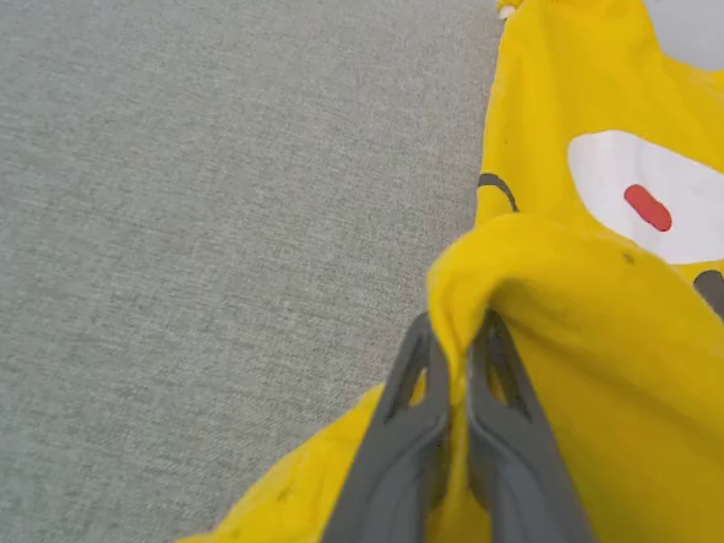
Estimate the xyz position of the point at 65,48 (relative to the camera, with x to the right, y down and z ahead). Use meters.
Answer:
(-0.112, -0.086, 0.250)

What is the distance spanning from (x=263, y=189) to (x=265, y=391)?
0.073m

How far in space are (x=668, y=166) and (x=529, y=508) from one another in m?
0.228

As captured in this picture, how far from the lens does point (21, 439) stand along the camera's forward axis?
159 millimetres

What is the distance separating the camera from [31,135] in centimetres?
21.6

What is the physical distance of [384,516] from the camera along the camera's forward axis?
66mm

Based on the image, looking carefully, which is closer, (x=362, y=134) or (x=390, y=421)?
(x=390, y=421)

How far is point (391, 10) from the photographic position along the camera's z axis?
1.047 feet

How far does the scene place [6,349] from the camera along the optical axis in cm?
17.1

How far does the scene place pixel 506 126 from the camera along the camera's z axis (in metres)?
0.234

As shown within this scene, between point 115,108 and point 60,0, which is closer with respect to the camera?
point 115,108

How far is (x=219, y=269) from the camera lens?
19.0 centimetres

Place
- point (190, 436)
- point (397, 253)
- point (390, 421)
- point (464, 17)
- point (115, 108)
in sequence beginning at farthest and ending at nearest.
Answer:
1. point (464, 17)
2. point (115, 108)
3. point (397, 253)
4. point (190, 436)
5. point (390, 421)

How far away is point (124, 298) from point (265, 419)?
53 millimetres

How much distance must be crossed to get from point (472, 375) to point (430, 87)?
20.9cm

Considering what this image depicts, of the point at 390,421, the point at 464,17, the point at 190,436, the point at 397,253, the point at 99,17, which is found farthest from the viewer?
the point at 464,17

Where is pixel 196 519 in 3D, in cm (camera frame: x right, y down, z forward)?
(-3.7, 5.7, 15.1)

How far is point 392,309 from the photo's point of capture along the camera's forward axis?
18.6 centimetres

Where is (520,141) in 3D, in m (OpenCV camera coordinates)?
(0.062, -0.051, 0.233)

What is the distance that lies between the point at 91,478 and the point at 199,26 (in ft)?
0.635

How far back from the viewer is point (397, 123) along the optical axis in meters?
0.245

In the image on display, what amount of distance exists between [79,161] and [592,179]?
180 millimetres

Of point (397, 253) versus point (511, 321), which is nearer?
point (511, 321)
